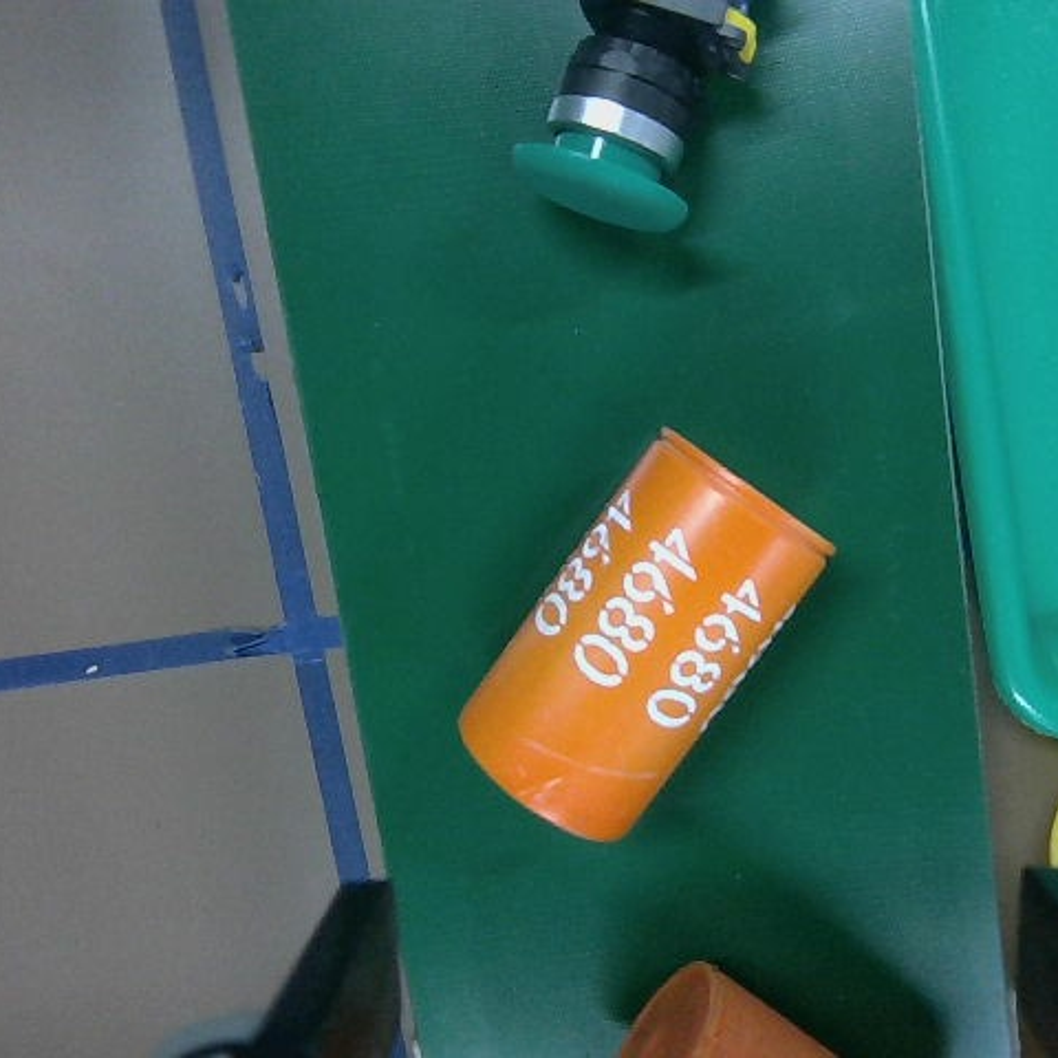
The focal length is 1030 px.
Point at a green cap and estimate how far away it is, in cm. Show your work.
Pixel: (589, 175)
Edges: (513, 149), (687, 207)
Span in the image = √((687 − 513)² + (207 − 149)²) = 183 px
True span ≈ 3.8 cm
Distance = focal length × true span ÷ span in the image = 1030 × 3.8 ÷ 183 = 21.4 cm
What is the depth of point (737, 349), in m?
0.23
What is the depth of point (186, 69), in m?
0.29
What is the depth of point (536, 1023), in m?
0.26
